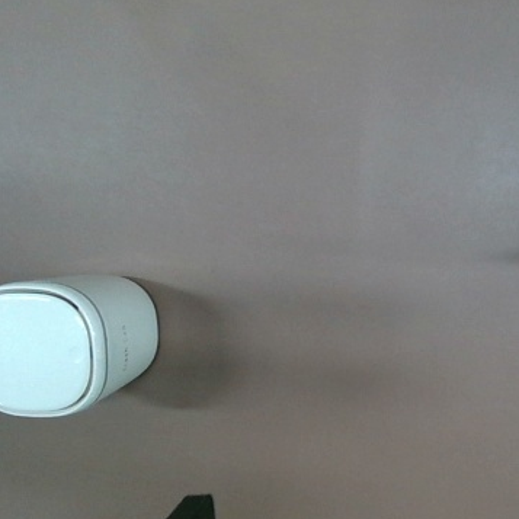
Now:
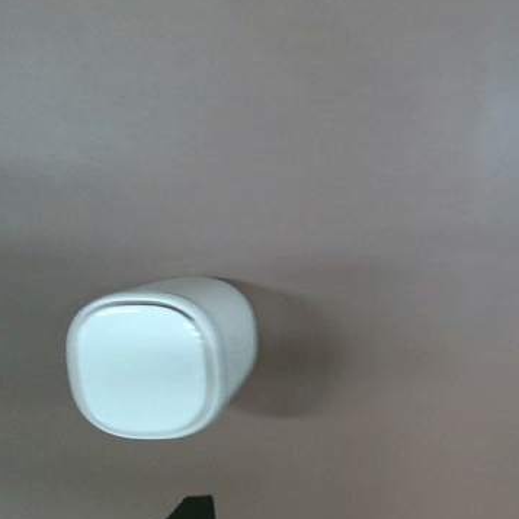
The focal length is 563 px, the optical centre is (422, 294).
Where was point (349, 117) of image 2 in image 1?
[246, 132]
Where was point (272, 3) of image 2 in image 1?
[179, 29]
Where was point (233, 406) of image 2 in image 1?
[130, 394]
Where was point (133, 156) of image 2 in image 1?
[50, 162]
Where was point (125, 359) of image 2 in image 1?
[14, 342]
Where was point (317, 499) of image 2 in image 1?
[213, 489]
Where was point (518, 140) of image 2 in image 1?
[399, 156]
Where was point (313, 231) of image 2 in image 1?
[212, 235]
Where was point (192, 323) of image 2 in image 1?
[77, 311]
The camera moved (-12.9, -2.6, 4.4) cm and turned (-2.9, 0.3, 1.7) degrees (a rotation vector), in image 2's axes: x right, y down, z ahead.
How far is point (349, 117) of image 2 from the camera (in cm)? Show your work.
In image 1: (246, 132)
Lens distortion: small
With the camera's turn undone = (246, 132) rotated by (2.9, -0.3, -1.7) degrees = (235, 106)
Shift in x = 235 - 349 = -114 px
Pixels from centre = 235 - 422 = -187 px
Depth = (focal length × move right - pixels from centre × move ahead) / shift = (563 × (-12.9) - (-187) × 4.4) / (-114) = (-7262.7 - (-822.8)) / (-114) = -6439.9 / (-114) = 56.5 cm
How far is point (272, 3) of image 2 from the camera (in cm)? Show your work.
In image 1: (179, 29)
Lens distortion: small
With the camera's turn undone = (179, 29) rotated by (2.9, -0.3, -1.7) degrees = (161, 0)
Shift in x = 161 - 272 = -111 px
Pixels from centre = 161 - 422 = -261 px
Depth = (focal length × move right - pixels from centre × move ahead) / shift = (563 × (-12.9) - (-261) × 4.4) / (-111) = (-7262.7 - (-1148.4)) / (-111) = -6114.3 / (-111) = 55.1 cm
